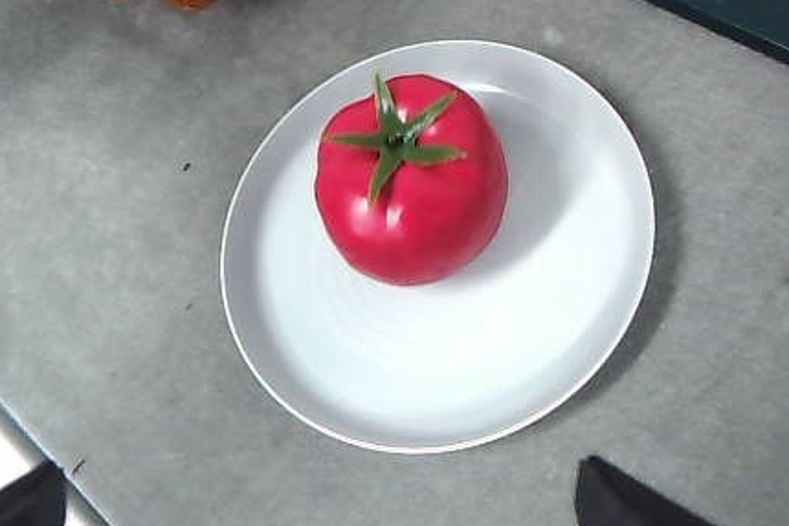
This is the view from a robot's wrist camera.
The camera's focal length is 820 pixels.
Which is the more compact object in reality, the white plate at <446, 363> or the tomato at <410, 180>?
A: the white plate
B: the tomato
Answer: B
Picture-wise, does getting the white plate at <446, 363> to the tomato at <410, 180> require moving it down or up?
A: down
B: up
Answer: B
